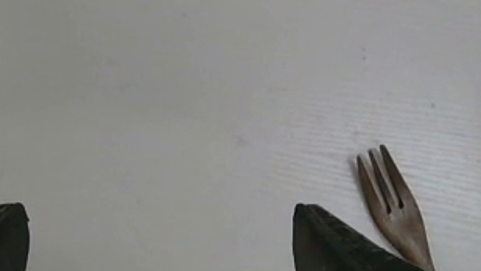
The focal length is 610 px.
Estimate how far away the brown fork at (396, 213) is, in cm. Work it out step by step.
Actual span ≈ 2.3 cm
Endpoints: (377, 224), (415, 203)
Span in the image = √((415 − 377)² + (224 − 203)²) = 43 px
Distance = focal length × actual span / span in the image = 610 × 2.3 / 43 = 32.6 cm
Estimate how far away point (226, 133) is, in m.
0.328
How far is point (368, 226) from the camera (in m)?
0.319
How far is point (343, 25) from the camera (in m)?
0.333
